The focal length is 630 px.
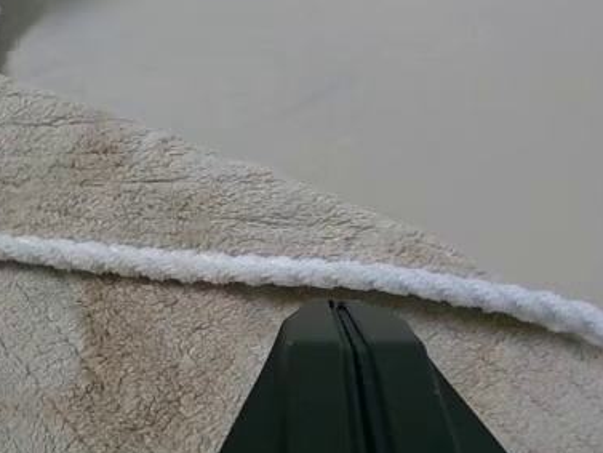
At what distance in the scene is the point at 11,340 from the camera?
0.135m

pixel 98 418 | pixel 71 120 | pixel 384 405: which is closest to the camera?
pixel 384 405

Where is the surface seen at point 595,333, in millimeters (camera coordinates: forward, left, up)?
(136, -62, -23)

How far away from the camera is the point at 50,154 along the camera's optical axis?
16.7cm

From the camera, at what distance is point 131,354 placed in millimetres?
136

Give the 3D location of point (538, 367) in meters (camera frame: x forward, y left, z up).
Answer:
(0.135, -0.050, -0.030)

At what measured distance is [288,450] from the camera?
0.199 ft

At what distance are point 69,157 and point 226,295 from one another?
0.197ft

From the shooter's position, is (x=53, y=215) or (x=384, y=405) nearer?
(x=384, y=405)

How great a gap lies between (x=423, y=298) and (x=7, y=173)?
0.367 feet

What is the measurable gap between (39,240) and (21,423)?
0.045 meters

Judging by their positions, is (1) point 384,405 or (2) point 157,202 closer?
(1) point 384,405

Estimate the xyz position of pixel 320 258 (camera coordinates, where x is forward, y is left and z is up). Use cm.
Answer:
(14.6, -0.4, -0.7)

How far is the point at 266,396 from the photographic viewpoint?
6.9 centimetres

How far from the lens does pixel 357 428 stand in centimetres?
6.6

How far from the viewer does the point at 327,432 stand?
6.3cm

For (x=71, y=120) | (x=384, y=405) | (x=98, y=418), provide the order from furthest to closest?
(x=71, y=120) > (x=98, y=418) > (x=384, y=405)

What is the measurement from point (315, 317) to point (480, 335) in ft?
0.230

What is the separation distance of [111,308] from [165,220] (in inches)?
0.99

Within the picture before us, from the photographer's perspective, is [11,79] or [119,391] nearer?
[119,391]

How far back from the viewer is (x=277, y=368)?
0.234 feet

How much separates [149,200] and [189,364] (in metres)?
0.045

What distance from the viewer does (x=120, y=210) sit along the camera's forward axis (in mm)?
155
